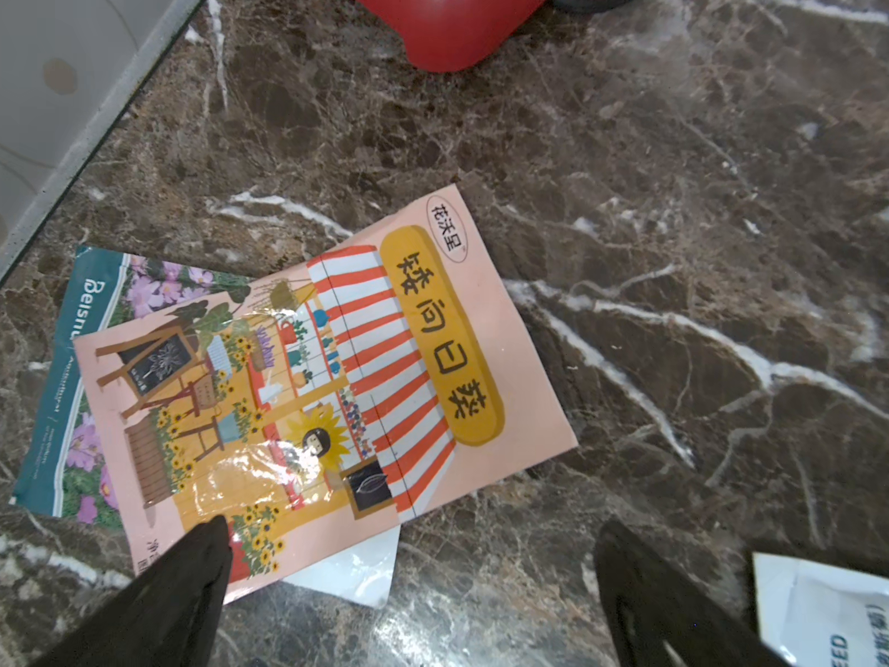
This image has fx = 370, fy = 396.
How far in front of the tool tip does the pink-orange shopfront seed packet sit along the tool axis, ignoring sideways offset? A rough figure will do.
0.06 meters
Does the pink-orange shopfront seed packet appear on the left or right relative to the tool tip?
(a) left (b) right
(a)
